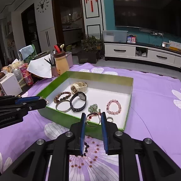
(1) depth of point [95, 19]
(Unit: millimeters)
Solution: 1697 mm.
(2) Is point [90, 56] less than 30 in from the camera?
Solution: Nope.
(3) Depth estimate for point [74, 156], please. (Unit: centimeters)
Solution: 18.9 cm.
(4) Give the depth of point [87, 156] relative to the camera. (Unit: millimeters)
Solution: 186 mm.
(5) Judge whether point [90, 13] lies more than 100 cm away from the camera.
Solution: Yep.
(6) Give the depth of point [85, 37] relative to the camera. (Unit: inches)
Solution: 81.0 in.
